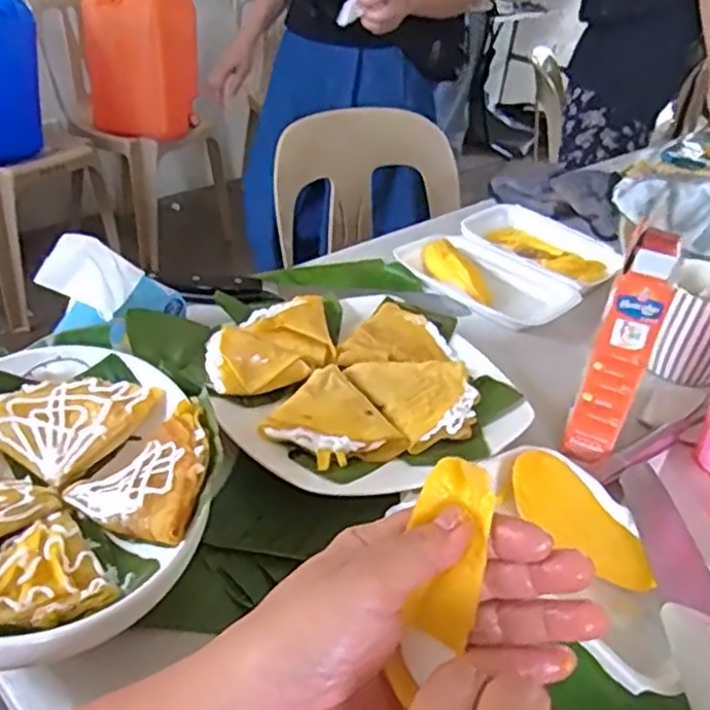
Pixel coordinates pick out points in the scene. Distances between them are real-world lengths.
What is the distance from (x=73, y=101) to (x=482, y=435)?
215.5 centimetres

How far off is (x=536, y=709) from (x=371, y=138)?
1025mm

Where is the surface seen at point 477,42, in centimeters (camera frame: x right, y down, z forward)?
(42.2, -107.1, 249.3)

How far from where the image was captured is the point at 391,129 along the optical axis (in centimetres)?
117.9

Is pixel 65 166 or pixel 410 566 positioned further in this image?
pixel 65 166

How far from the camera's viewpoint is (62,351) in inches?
20.47

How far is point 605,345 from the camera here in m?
0.51

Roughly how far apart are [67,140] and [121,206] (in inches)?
10.61

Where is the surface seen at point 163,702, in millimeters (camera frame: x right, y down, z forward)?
(-71, 128, 268)

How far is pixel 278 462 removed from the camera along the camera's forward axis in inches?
19.17

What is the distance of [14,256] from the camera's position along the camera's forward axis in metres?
1.86

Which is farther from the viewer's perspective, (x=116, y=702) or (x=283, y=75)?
(x=283, y=75)

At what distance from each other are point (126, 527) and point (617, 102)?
1.25 meters

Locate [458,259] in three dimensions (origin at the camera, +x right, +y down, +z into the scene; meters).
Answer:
(0.109, -0.100, 0.767)

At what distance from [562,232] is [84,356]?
0.63 metres

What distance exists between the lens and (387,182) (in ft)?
4.35

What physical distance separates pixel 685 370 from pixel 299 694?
530 mm

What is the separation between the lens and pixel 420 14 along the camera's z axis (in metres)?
1.36

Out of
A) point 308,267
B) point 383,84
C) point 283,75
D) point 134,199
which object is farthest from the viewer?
point 134,199

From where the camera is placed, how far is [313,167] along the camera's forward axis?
1132 mm

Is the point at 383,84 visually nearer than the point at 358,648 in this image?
No

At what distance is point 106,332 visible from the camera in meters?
0.54

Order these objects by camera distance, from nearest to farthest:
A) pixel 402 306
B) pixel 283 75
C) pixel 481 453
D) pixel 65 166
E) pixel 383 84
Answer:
pixel 481 453
pixel 402 306
pixel 383 84
pixel 283 75
pixel 65 166
